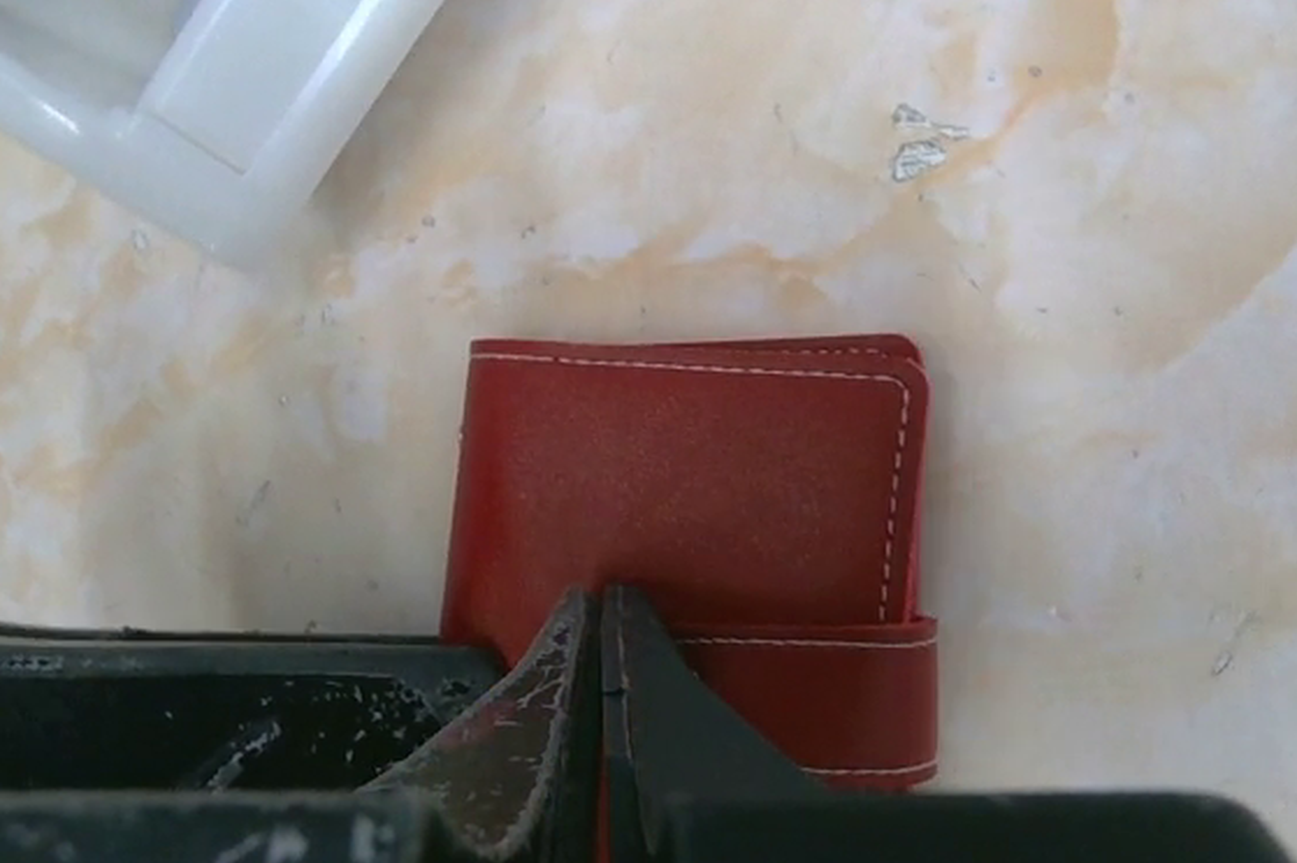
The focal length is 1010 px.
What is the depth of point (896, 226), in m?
0.153
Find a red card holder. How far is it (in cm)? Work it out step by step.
Position in the image: (697, 472)
Opposite edges: (448, 562), (915, 562)
Size in the image = 915 - 448 = 467 px
True size ≈ 7.2 cm
Depth = focal length × true size / size in the image = 1010 × 7.2 / 467 = 15.6 cm
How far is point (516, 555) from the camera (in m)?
0.156
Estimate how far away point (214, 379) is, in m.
0.206
